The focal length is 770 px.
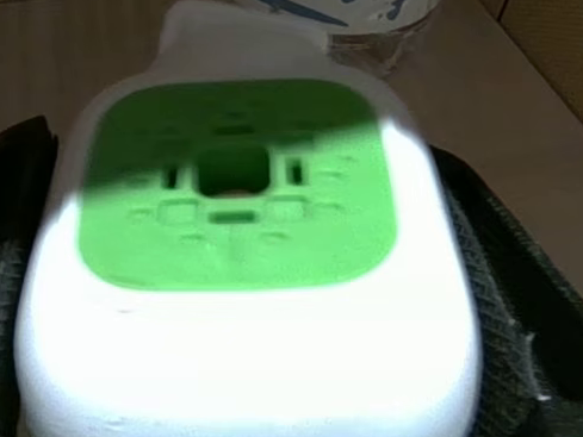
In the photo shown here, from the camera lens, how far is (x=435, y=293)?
80mm

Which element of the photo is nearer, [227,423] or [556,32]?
[227,423]

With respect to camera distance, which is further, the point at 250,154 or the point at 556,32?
the point at 556,32

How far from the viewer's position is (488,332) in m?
0.087

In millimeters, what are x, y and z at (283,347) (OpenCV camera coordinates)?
(-1, 12, 74)

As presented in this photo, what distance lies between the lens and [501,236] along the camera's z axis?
9.8 cm

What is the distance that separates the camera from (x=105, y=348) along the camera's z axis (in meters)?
0.073

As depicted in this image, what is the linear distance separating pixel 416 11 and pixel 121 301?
15.3cm

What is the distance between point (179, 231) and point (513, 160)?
0.152 meters

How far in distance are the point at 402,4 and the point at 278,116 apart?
119mm

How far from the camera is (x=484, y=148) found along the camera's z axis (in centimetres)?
21.6

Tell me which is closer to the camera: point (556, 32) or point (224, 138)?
point (224, 138)

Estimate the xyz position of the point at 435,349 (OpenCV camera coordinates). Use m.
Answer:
(0.013, 0.012, 0.077)

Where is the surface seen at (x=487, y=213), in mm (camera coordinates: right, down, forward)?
(24, -1, 101)

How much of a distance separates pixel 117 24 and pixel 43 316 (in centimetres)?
17.0

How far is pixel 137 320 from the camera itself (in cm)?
7.4

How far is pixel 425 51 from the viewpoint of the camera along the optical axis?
237 mm

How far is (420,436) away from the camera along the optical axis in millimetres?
76

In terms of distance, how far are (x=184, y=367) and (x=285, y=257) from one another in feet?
0.051

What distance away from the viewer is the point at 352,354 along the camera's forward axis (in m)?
0.075

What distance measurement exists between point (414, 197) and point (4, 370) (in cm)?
4.8
